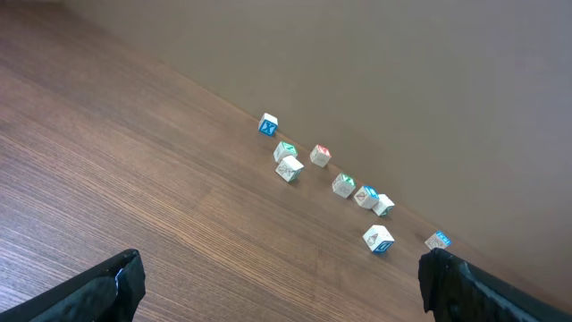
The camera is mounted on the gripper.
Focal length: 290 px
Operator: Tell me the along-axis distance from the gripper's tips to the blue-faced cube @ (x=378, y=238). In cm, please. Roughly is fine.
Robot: 28 centimetres.
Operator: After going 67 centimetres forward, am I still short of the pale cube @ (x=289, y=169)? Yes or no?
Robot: No.
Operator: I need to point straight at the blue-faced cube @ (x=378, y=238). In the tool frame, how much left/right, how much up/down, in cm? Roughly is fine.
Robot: Right: 14 centimetres, then down: 23 centimetres.
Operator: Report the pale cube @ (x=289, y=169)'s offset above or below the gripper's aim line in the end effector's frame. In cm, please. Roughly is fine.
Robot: Down: 15 centimetres.
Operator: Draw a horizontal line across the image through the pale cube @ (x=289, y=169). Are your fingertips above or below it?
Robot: Below.
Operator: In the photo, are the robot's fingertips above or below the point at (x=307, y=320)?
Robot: Above.
